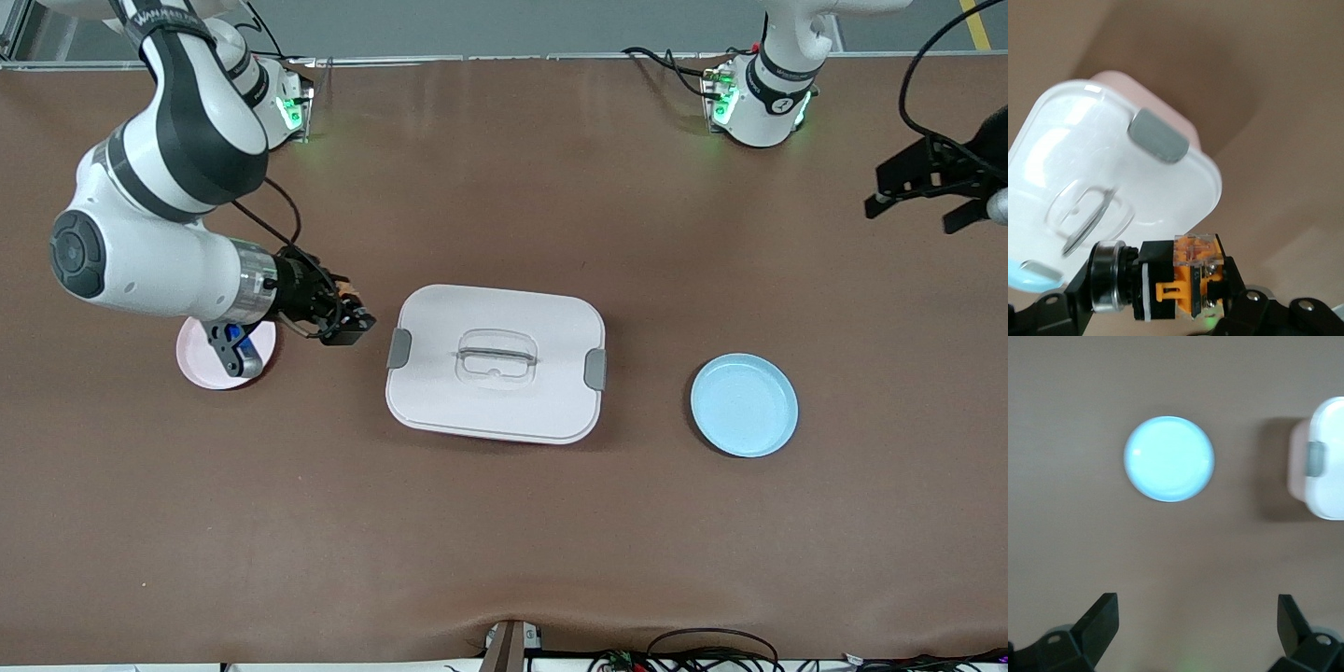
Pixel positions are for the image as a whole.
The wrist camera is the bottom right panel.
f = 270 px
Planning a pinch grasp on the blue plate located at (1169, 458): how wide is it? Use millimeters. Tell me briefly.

The blue plate located at (1169, 458) is roughly 197 mm across.

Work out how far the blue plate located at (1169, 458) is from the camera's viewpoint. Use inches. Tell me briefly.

From the lens, the blue plate located at (1169, 458) is about 23.9 in away.

